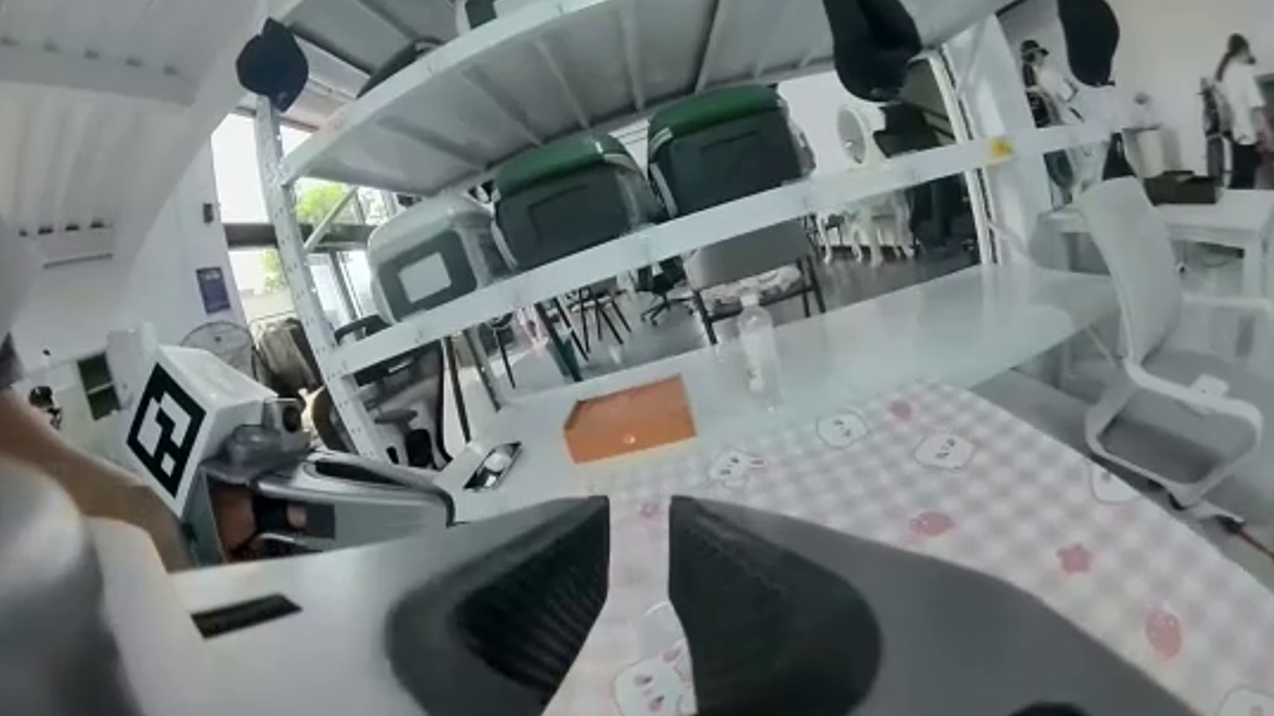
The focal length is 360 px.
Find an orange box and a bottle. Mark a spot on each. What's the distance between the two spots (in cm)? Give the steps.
Orange box: pixel (648, 416), depth ≈ 64.1 cm
Bottle: pixel (755, 323), depth ≈ 62.0 cm
Offset in the image plane ≈ 25.5 cm
Depth offset = 64.1 − 62.0 = 2.1 cm
Distance = √(offset in the image plane² + depth offset²) = √(25.5² + 2.1²) = 25.6 cm
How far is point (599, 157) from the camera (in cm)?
60.4
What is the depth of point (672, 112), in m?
0.63
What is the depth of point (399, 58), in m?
0.61
